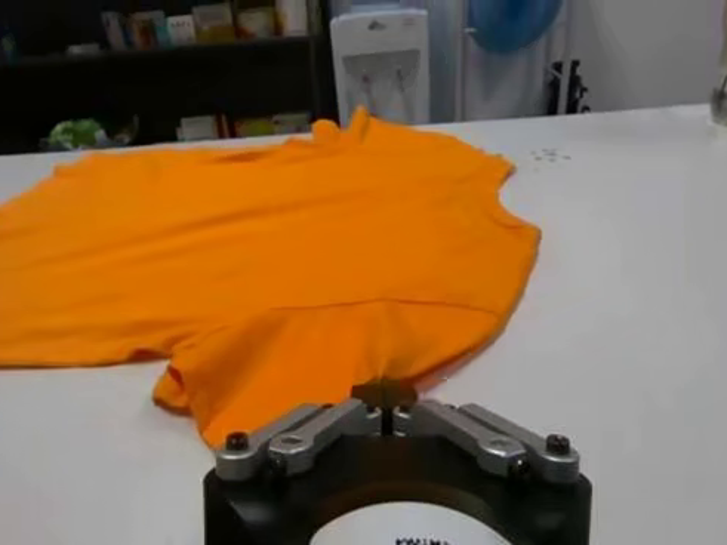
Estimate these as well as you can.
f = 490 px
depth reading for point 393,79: 153 cm
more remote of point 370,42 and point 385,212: Point 370,42
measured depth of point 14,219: 49 cm
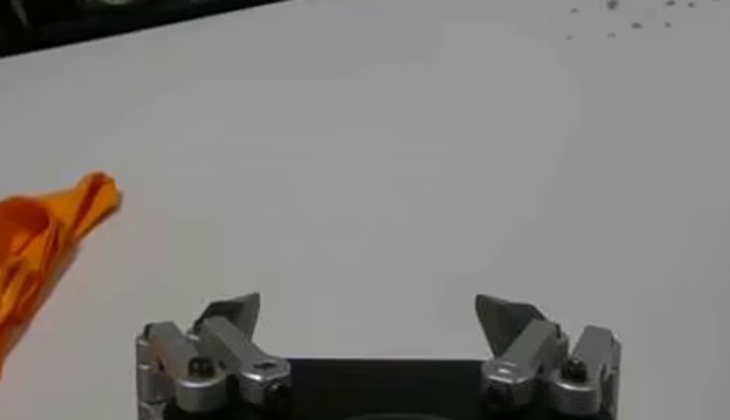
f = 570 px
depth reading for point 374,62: 48 cm
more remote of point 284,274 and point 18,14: Point 18,14
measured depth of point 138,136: 49 cm
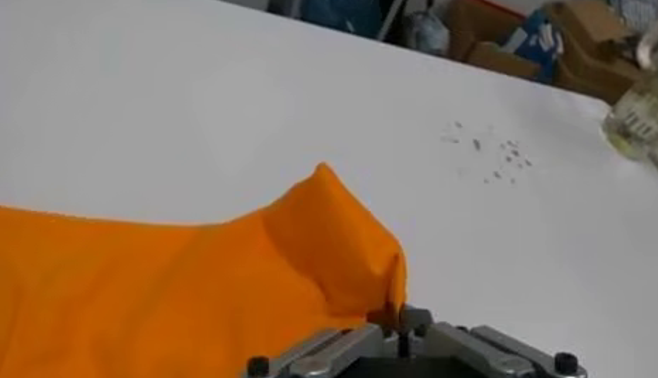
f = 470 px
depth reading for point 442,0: 196 cm
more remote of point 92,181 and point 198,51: Point 198,51
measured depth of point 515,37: 190 cm
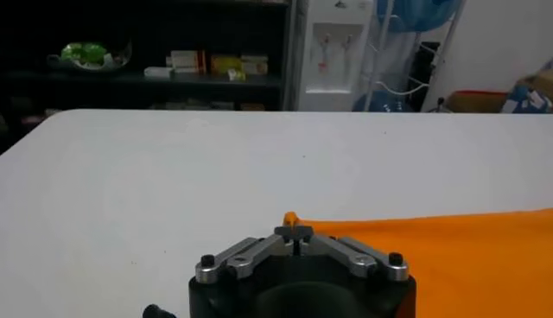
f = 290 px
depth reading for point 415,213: 27 cm
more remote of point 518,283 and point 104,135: Point 104,135
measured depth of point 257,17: 152 cm
